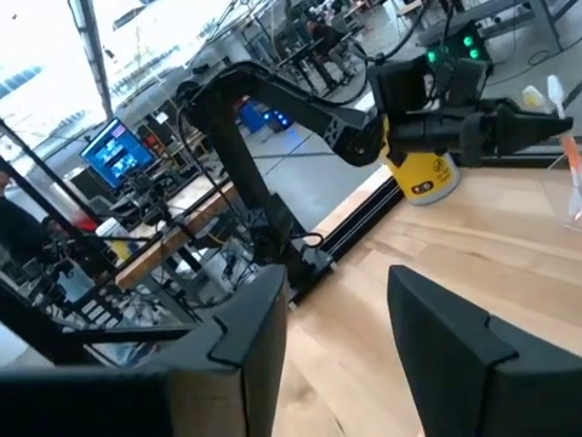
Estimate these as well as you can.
The camera sees the spot at pixel (119, 141) at a depth of 10.4 ft.
Between the spot at pixel (84, 295) and the spot at pixel (4, 344), the lens is nearest to the spot at pixel (84, 295).
Depth-wise, of the spot at pixel (445, 30) and the spot at pixel (292, 32), the nearer is the spot at pixel (445, 30).
The distance from the camera to the spot at pixel (289, 35) is 17.1 ft.
The camera's distance to the spot at pixel (121, 45) comes out to 15.4 ft.
